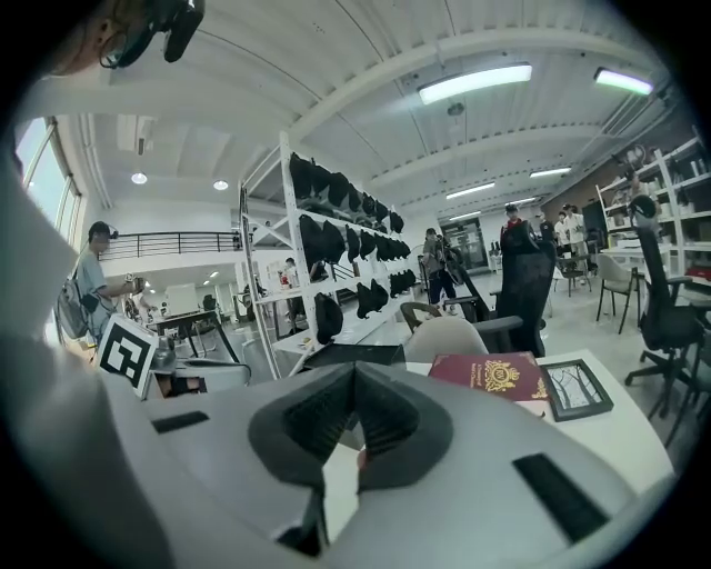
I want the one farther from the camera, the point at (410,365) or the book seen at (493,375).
The point at (410,365).
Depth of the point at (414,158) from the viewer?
8.1 ft.
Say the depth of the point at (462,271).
3.8 ft.
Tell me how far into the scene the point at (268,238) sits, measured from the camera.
3.6 ft.
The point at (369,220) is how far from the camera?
6.0 ft.
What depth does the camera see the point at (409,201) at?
14.2 ft.
